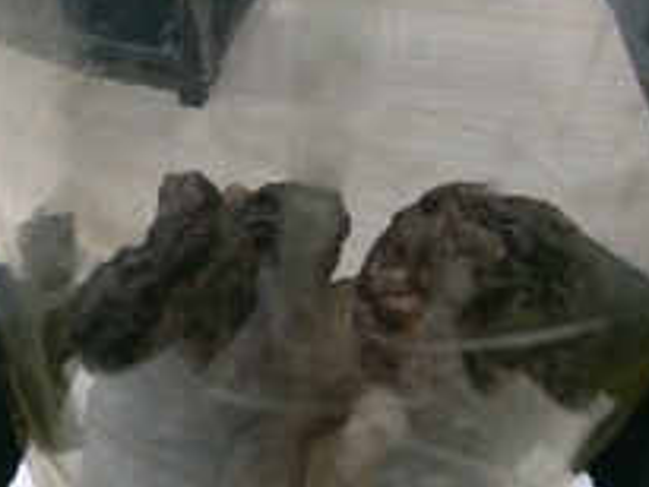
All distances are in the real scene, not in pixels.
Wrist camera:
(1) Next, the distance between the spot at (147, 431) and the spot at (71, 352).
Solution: 1.0 cm
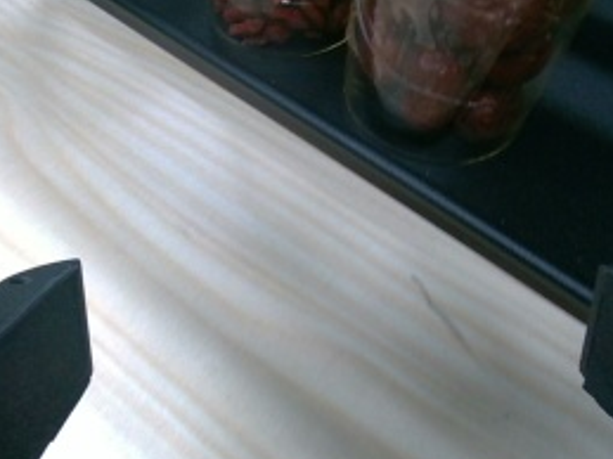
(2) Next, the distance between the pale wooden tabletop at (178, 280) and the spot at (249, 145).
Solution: 6.0 cm
